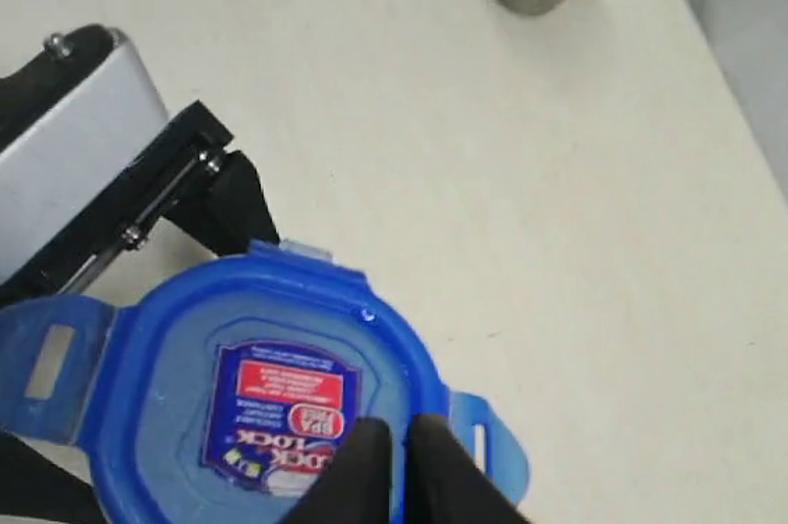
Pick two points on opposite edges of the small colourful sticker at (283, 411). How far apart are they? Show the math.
Physical span: about 4.0 cm
Endpoints: (271, 493), (293, 344)
Span in pixels = sqrt((293 - 271)^2 + (493 - 344)^2) = 151 px
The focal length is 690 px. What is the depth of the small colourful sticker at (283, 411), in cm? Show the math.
Depth = focal length * physical span / span in pixels = 690 * 4.0 / 151 = 18.3 cm
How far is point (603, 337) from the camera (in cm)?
41.8
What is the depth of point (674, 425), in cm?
42.2
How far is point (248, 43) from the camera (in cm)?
38.0
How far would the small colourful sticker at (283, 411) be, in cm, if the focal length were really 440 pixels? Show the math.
Depth = focal length * physical span / span in pixels = 440 * 4.0 / 151 = 11.7 cm
